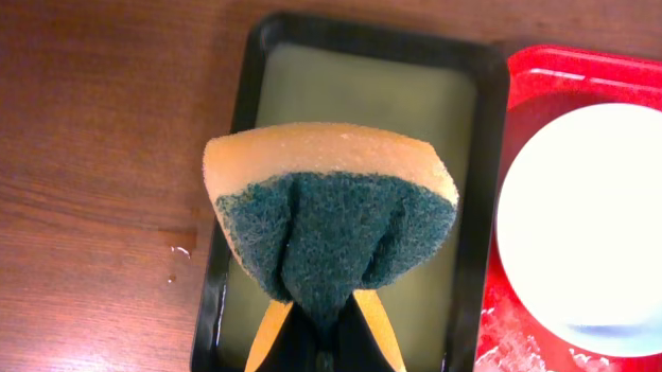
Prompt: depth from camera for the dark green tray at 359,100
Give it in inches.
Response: 10.9

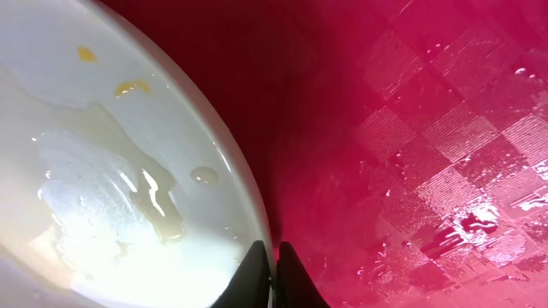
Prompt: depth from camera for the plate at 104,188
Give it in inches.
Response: 4.2

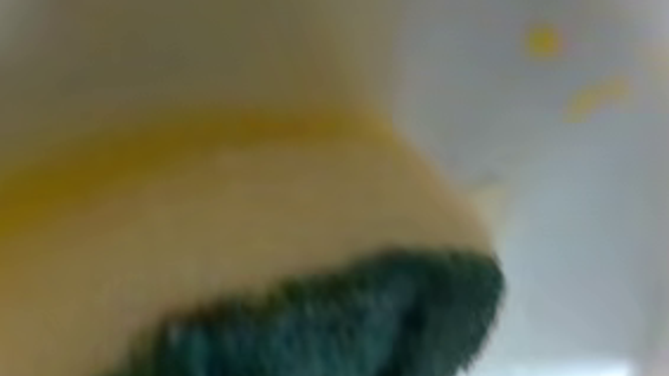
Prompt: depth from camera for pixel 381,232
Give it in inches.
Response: 3.8

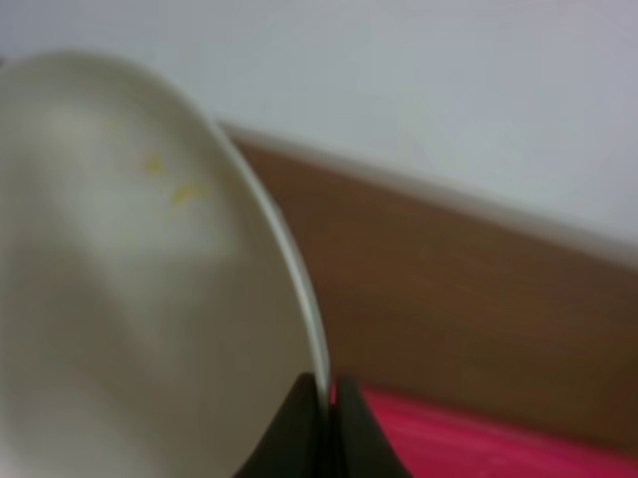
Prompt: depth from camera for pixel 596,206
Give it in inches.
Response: 18.1

